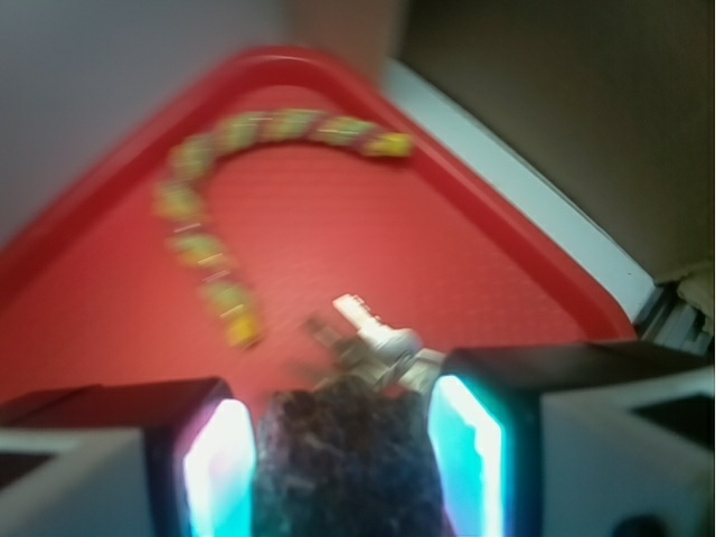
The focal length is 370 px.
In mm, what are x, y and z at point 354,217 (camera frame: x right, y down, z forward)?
(8, -33, 215)

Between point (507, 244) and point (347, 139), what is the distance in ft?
0.363

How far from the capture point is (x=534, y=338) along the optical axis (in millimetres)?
205

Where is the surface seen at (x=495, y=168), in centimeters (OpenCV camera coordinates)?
(9.7, -6.6, 22.8)

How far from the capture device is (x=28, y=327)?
0.637ft

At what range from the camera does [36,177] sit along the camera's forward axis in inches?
7.67

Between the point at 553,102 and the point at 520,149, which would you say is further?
the point at 520,149

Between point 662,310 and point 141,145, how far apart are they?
32.7 centimetres

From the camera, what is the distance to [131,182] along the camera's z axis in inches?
8.37

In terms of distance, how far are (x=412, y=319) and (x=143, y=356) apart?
14.7cm

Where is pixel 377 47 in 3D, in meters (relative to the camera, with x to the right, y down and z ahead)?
(0.020, -0.122, 0.194)

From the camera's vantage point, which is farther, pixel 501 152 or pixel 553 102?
pixel 501 152

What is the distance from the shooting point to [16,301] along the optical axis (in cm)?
19.6

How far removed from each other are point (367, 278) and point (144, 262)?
12.6 cm

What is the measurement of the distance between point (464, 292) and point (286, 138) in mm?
138

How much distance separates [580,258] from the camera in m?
0.218

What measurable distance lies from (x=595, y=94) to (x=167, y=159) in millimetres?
236

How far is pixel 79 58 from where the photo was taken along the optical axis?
0.570 feet

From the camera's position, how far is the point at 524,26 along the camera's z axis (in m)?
0.172

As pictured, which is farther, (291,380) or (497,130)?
(497,130)

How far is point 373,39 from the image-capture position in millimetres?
191
